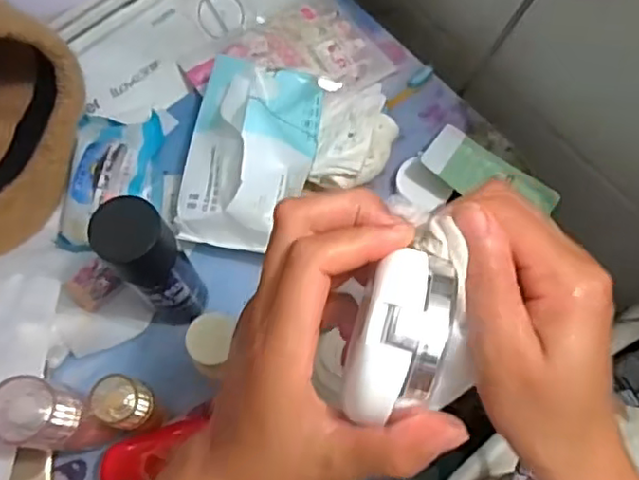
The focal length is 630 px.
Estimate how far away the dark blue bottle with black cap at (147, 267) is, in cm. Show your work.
Edge pixels: (101, 204), (202, 312)
Actual size ≈ 12.1 cm
Size in pixels = sqrt((202 - 101)^2 + (312 - 204)^2) = 148 px
Depth = focal length * actual size / size in pixels = 630 * 12.1 / 148 = 51.5 cm
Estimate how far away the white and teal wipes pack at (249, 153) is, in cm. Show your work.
Edge pixels: (272, 71), (230, 249)
Actual size ≈ 17.1 cm
Size in pixels = sqrt((272 - 230)^2 + (249 - 71)^2) = 183 px
Depth = focal length * actual size / size in pixels = 630 * 17.1 / 183 = 58.9 cm
